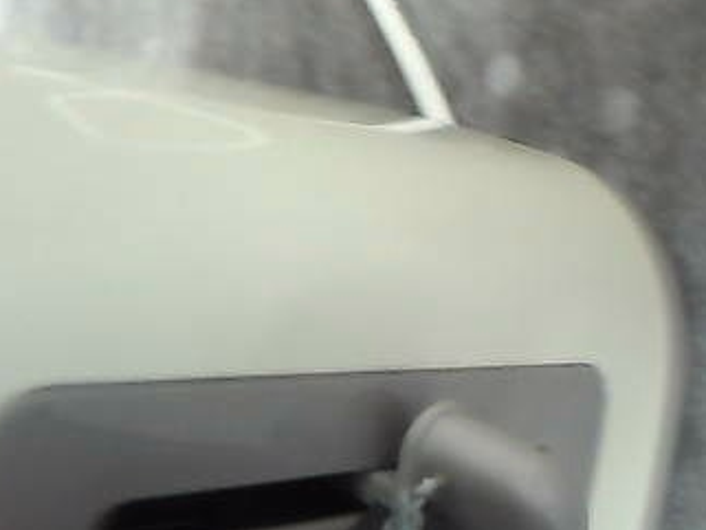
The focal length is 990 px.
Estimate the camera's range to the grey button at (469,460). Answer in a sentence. The z-distance from the camera to the grey button at (469,460) is 5.3 inches.
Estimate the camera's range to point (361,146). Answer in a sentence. The z-distance from the camera to point (361,146) is 6.0 inches.
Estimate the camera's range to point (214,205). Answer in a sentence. The z-distance from the camera to point (214,205) is 5.0 inches.
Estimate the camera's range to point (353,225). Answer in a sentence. The z-distance from the camera to point (353,225) is 5.4 inches.
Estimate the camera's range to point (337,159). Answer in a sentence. The z-distance from the camera to point (337,159) is 5.7 inches.
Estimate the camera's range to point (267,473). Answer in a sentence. The z-distance from the camera to point (267,473) is 5.0 inches.
